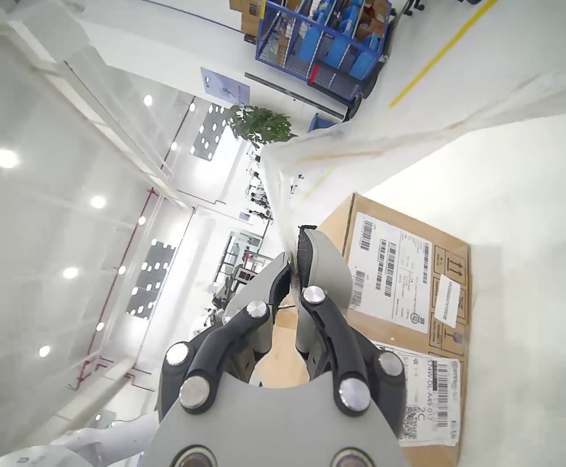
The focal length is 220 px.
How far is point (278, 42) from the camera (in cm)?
256.9
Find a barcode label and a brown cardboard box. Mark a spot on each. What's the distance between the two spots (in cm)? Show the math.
Barcode label: pixel (382, 242), depth ≈ 22.3 cm
Brown cardboard box: pixel (449, 260), depth ≈ 24.4 cm
Gap across the image ≈ 9.0 cm
Depth gap = 24.4 − 22.3 = 2.1 cm
Distance = √(gap across the image² + depth gap²) = √(9.0² + 2.1²) = 9.2 cm
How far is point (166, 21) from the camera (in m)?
2.527
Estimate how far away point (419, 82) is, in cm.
165.5
